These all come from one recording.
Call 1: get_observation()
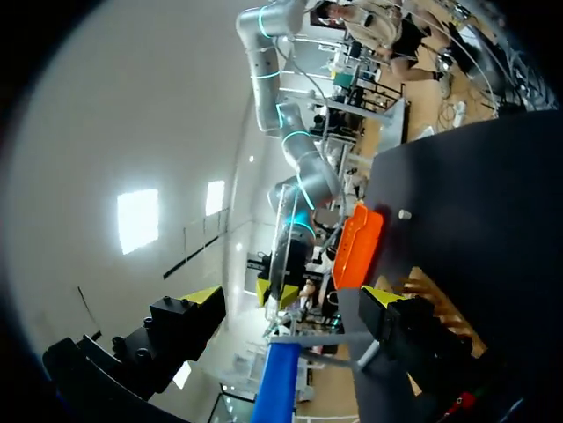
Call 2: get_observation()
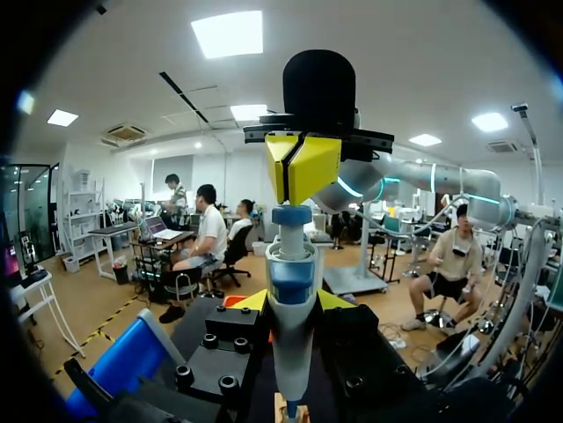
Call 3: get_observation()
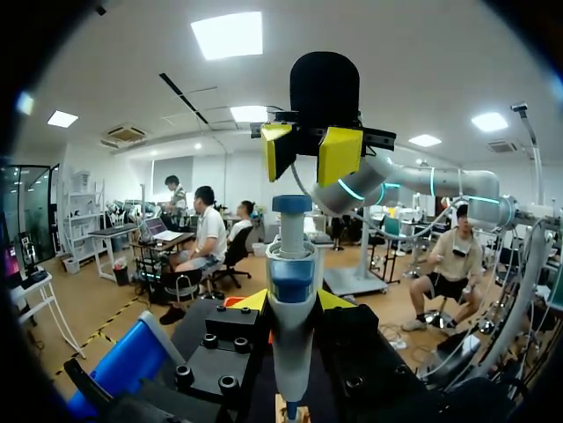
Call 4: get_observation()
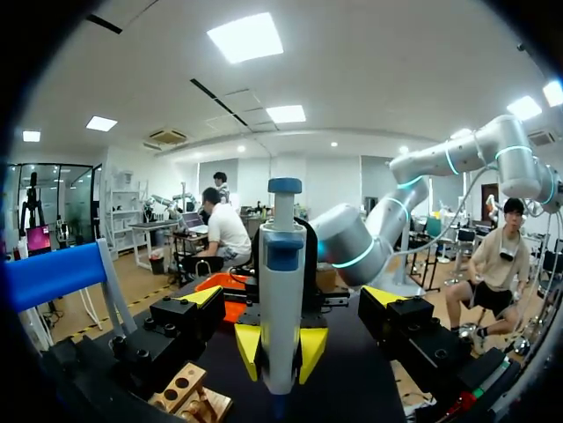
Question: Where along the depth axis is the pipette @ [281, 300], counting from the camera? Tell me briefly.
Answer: Close to 0.09 m.

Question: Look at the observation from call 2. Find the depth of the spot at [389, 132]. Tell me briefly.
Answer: Estimated at 3.21 m.

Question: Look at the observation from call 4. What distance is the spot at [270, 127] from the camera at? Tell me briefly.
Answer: Around 3.44 m.

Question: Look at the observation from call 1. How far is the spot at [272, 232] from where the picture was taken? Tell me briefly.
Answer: Approximately 5.71 m.

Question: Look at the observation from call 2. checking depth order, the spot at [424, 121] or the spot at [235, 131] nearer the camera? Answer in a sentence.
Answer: The spot at [424, 121] is nearer.

